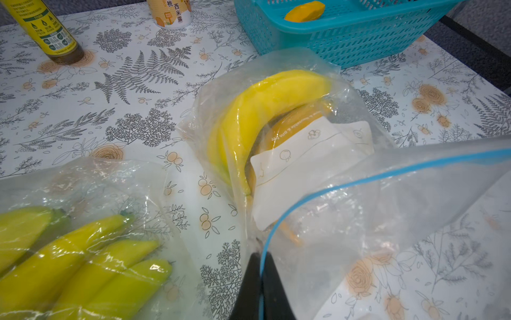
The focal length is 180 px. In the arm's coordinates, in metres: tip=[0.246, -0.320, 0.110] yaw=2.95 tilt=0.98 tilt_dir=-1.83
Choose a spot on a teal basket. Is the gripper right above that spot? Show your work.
Teal basket: at (361, 31)
Spot straight below the gripper: (258, 260)
Error right in the image ≈ 0.140 m
Error up in the image ≈ 0.250 m
Image right, in the arm's axes = (cos(yaw), sin(yaw)) = (cos(2.95), sin(2.95)) = (-0.982, 0.190)
Image up, in the arm's axes = (-sin(yaw), cos(yaw)) = (-0.190, -0.982)
Move = error right * image right + error up * image up = 0.140 * (-0.982, 0.190) + 0.250 * (-0.190, -0.982) = (-0.185, -0.219) m
New position = tip + move = (0.246, -0.320) + (-0.185, -0.219) = (0.061, -0.539) m
Distance to move = sqrt((-0.185)^2 + (-0.219)^2) = 0.287 m
Lined up (within 0.02 m)? 0.287 >= 0.02, so no
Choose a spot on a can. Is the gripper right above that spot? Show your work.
Can: at (171, 12)
Spot straight below the gripper: (258, 260)
Error right in the image ≈ -0.144 m
Error up in the image ≈ 0.360 m
Image right, in the arm's axes = (cos(yaw), sin(yaw)) = (cos(2.95), sin(2.95)) = (-0.982, 0.190)
Image up, in the arm's axes = (-sin(yaw), cos(yaw)) = (-0.190, -0.982)
Move = error right * image right + error up * image up = -0.144 * (-0.982, 0.190) + 0.360 * (-0.190, -0.982) = (0.073, -0.381) m
New position = tip + move = (0.246, -0.320) + (0.073, -0.381) = (0.319, -0.701) m
Distance to move = sqrt(0.073^2 + (-0.381)^2) = 0.388 m
Lined up (within 0.02 m)? 0.388 >= 0.02, so no
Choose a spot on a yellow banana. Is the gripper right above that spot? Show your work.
Yellow banana: at (56, 259)
Spot straight below the gripper: (258, 260)
Error right in the image ≈ -0.138 m
Error up in the image ≈ 0.002 m
Image right, in the arm's axes = (cos(yaw), sin(yaw)) = (cos(2.95), sin(2.95)) = (-0.982, 0.190)
Image up, in the arm's axes = (-sin(yaw), cos(yaw)) = (-0.190, -0.982)
Move = error right * image right + error up * image up = -0.138 * (-0.982, 0.190) + 0.002 * (-0.190, -0.982) = (0.135, -0.028) m
New position = tip + move = (0.246, -0.320) + (0.135, -0.028) = (0.381, -0.348) m
Distance to move = sqrt(0.135^2 + (-0.028)^2) = 0.138 m
Lined up (within 0.02 m)? 0.138 >= 0.02, so no
